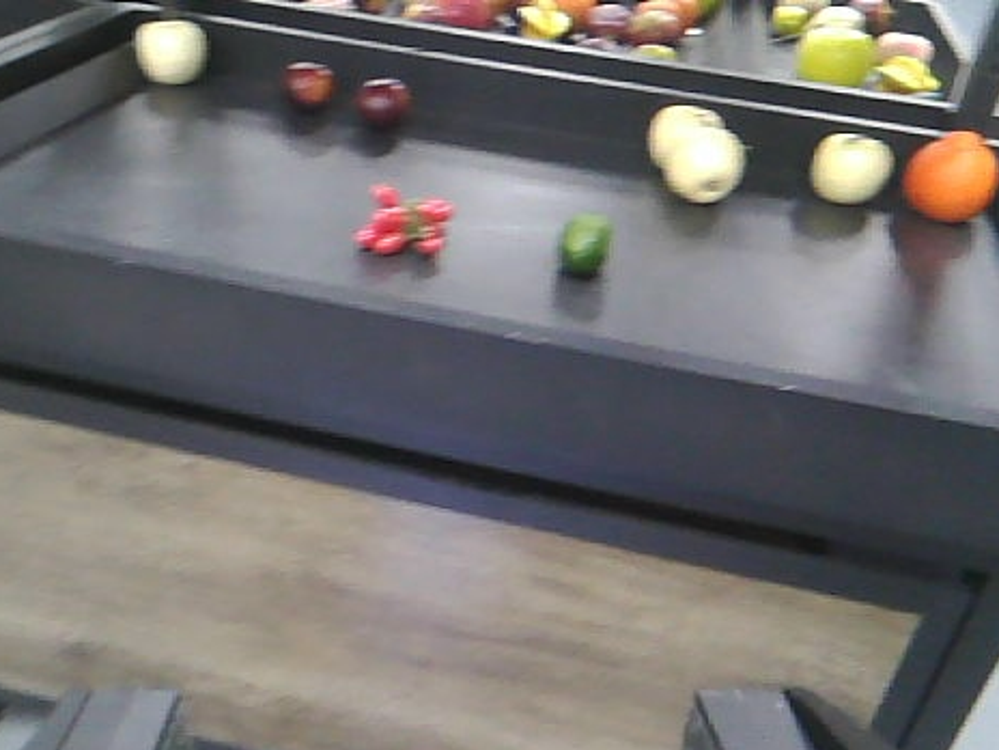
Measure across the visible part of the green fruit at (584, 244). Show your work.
True size ≈ 6.1 cm
Endpoints: (578, 278), (591, 214)
Apparent size = √((591 - 578)² + (278 - 214)²) = 65 px
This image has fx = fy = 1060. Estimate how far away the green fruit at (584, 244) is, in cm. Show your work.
Distance = focal length · true size / apparent size = 1060 · 6.1 / 65 = 99.5 cm
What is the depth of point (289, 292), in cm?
79.3
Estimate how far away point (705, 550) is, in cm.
91.8
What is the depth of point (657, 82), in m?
1.417
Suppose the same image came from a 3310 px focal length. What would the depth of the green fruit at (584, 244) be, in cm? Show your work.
Distance = focal length · true size / apparent size = 3310 · 6.1 / 65 = 310.6 cm
